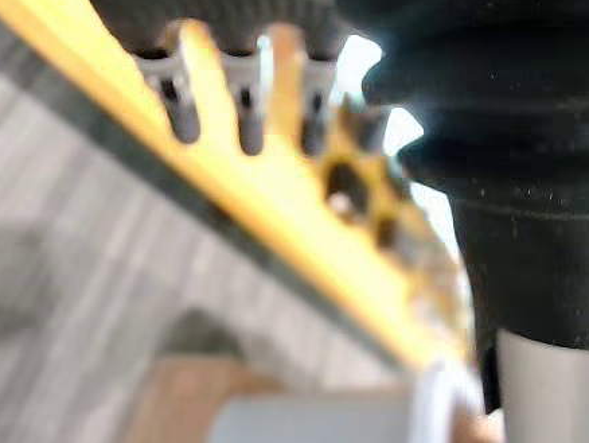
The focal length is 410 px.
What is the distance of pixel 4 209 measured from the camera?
1.719 ft

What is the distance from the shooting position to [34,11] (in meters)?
0.417

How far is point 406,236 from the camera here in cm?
98.3

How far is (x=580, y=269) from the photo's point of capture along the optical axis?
0.072 metres

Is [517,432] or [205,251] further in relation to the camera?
[205,251]

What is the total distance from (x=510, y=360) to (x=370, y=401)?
37.6cm

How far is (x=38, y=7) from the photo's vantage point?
16.38 inches

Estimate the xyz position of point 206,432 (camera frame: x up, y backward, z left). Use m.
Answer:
(-0.287, -0.539, 0.119)

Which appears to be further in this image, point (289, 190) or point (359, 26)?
point (289, 190)

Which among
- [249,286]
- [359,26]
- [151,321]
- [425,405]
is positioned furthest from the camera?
[249,286]

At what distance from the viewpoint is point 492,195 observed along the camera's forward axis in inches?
2.39

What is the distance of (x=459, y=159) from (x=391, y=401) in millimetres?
410

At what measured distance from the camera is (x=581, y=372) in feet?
0.278

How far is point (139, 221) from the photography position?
2.273 ft

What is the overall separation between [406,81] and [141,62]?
0.221ft

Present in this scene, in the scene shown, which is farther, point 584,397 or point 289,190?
point 289,190

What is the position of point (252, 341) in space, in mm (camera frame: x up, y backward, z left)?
(-267, -893, 93)

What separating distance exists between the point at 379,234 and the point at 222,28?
0.866 m

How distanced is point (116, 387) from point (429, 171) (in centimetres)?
68.5

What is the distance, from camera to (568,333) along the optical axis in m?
0.081

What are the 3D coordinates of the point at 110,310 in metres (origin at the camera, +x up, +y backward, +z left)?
(-0.142, -0.628, 0.292)

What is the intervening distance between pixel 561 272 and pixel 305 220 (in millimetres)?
650

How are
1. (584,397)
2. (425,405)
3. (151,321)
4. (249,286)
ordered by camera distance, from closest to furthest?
(584,397) < (425,405) < (151,321) < (249,286)
